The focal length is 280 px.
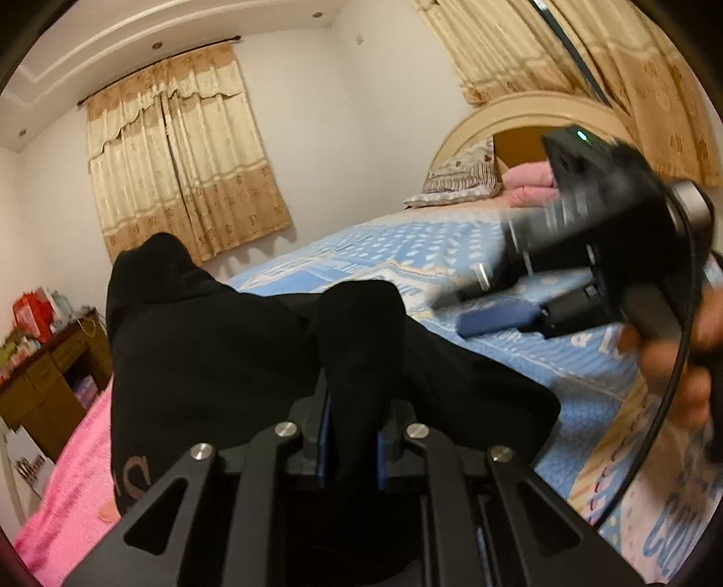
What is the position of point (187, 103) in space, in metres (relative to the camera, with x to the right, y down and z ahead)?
(-1.258, -1.550, 1.385)

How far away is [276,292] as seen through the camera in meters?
0.700

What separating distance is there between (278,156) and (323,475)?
220.3 cm

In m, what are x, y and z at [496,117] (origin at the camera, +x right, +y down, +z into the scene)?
(0.750, -0.986, 1.036)

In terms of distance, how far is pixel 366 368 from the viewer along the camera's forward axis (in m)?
0.094

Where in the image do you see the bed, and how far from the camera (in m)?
(565, 361), 0.186 m

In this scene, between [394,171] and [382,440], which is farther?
[394,171]

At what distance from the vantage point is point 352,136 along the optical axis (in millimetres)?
2009

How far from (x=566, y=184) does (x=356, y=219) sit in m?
2.161

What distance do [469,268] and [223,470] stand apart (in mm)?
474

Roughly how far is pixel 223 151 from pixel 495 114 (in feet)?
5.851

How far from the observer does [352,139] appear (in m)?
2.013

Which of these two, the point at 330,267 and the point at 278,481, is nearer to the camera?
the point at 278,481

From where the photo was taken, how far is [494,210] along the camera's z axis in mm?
834

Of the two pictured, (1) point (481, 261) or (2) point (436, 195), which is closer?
(1) point (481, 261)

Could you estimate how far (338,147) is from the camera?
1.991m

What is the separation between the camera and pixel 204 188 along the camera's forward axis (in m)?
1.632

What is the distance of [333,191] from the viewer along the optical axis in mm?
2066
